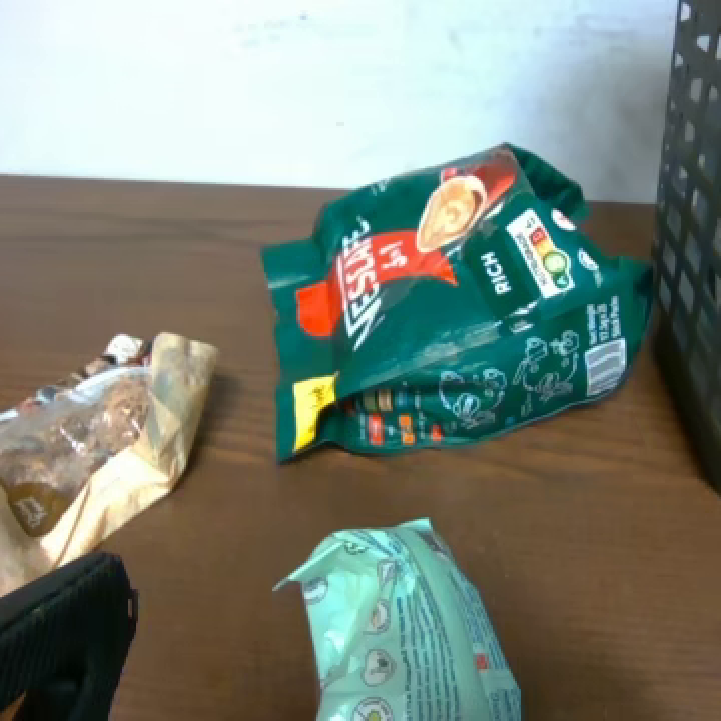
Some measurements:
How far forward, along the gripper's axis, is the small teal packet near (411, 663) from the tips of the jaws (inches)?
Something like 2.7in.
